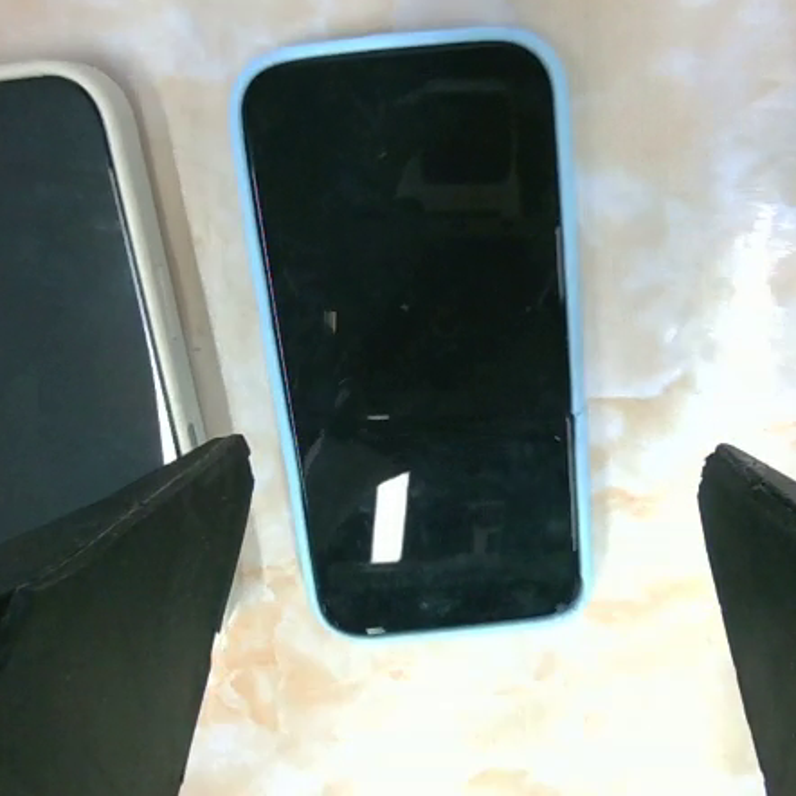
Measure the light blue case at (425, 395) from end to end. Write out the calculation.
True size ≈ 14.9 cm
Edges: (392, 34), (447, 631)
Size in pixels = √((447 − 392)² + (631 − 34)²) = 600 px
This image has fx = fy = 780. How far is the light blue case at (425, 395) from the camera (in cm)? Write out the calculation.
Distance from the camera = focal length × true size / size in pixels = 780 × 14.9 / 600 = 19.4 cm
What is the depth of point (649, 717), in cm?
23.3
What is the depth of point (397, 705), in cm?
23.2
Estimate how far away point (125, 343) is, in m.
0.186
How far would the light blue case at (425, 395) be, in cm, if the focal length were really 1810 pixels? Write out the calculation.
Distance from the camera = focal length × true size / size in pixels = 1810 × 14.9 / 600 = 44.9 cm
